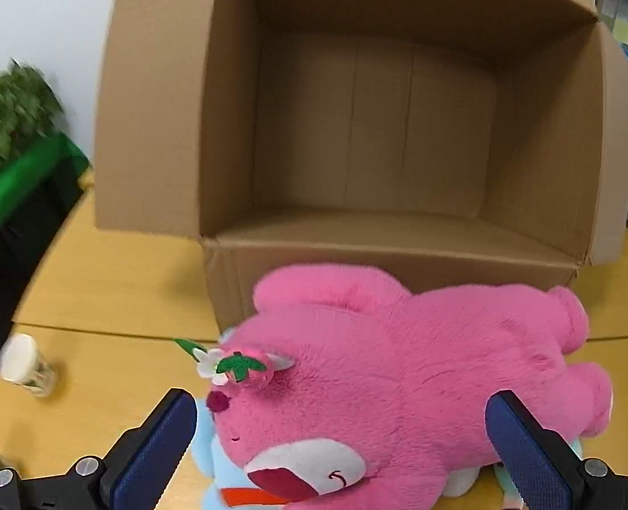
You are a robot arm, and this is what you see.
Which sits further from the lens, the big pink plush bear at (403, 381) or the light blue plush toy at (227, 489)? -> The light blue plush toy
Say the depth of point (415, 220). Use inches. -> 20.1 inches
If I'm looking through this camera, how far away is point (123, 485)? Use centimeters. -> 6.0 centimeters
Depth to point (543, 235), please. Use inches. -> 16.5 inches
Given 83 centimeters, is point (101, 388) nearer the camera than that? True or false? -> True
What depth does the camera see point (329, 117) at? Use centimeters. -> 57.9 centimeters
